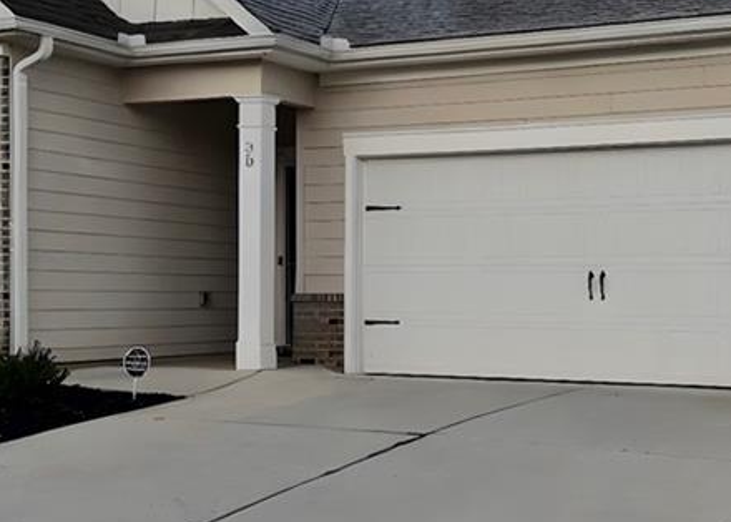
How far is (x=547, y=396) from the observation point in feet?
34.4

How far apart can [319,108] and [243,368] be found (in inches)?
105

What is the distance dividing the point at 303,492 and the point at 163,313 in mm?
6538

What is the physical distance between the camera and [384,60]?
1214 cm

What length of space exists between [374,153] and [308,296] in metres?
1.57

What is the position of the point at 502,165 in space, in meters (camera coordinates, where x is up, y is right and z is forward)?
(0.88, 1.27, 11.80)

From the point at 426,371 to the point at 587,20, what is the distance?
3.56 metres

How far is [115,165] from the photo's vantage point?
12.8 m

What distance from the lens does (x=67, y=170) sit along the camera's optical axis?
12157mm

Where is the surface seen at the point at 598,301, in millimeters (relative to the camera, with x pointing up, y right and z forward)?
(-362, 2075, 11296)

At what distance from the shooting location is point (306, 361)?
12698mm

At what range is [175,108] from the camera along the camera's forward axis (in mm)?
13535

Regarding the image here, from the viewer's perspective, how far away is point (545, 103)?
11.6 meters

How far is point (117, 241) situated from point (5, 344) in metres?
1.79

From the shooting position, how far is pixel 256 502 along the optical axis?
714 cm

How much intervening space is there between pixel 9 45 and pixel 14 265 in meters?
1.96

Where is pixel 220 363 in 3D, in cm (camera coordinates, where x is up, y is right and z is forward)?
(-105, -149, 1314)

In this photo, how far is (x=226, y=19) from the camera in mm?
12204
